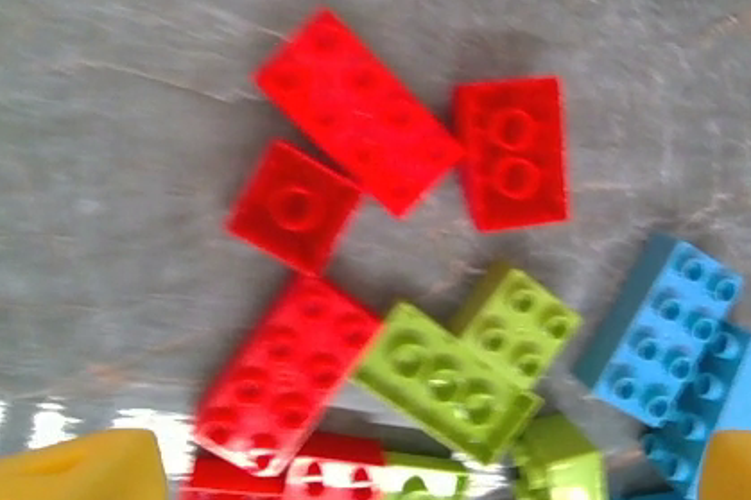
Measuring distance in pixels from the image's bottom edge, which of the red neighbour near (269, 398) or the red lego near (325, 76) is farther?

The red lego

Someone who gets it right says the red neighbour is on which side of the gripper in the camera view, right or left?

Left

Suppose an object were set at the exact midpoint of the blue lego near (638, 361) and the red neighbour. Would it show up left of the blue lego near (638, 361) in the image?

Yes

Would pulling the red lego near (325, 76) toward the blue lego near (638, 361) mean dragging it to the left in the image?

No

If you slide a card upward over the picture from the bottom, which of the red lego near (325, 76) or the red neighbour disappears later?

The red lego

